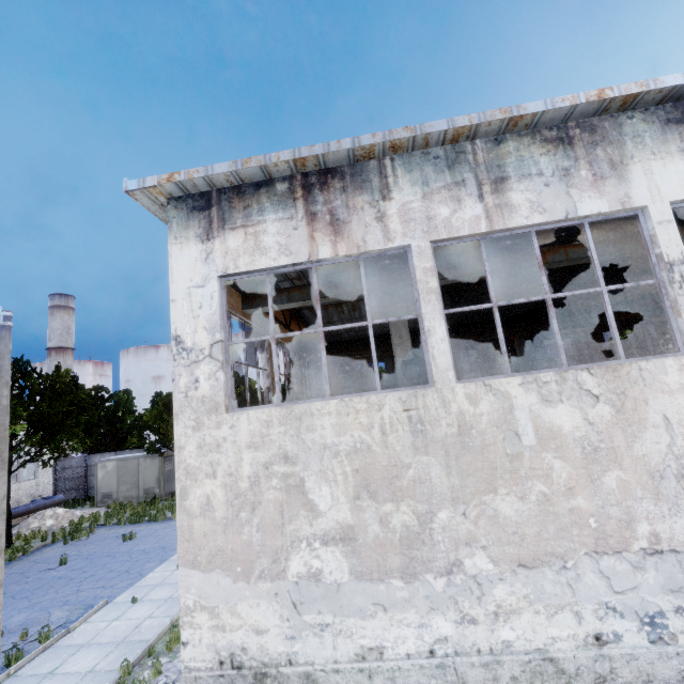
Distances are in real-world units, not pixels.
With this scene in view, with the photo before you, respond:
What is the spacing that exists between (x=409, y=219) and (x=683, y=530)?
21.3ft

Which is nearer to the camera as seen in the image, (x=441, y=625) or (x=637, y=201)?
(x=441, y=625)

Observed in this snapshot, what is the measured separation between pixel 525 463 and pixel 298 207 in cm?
606

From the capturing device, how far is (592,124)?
6309 mm

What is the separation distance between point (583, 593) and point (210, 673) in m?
5.93

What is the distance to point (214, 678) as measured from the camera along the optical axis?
17.9ft

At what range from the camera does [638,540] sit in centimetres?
512

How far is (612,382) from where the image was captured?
18.1 feet

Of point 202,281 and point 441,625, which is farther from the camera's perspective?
point 202,281

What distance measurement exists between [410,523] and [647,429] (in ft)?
13.1

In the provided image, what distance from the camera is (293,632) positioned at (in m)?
5.45

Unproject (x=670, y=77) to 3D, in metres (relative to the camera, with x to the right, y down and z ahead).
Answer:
(5.61, -4.52, 5.84)

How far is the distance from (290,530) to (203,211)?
6.24 m

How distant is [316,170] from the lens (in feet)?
22.3

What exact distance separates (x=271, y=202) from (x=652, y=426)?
25.0ft

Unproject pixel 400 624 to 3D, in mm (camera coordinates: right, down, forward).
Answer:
(901, 4375, 5293)

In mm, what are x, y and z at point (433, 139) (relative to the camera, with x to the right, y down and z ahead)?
(1703, -3775, 6375)

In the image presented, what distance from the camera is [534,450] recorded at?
549 centimetres

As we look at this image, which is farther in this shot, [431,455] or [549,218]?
[549,218]

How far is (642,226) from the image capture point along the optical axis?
19.8 feet

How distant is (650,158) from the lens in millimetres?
6078
